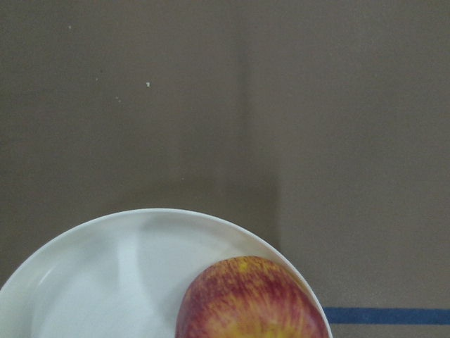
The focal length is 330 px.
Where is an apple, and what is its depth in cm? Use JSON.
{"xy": [246, 296], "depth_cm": 13.4}
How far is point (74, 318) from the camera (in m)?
0.177
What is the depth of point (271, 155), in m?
0.182
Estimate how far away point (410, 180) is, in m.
0.187
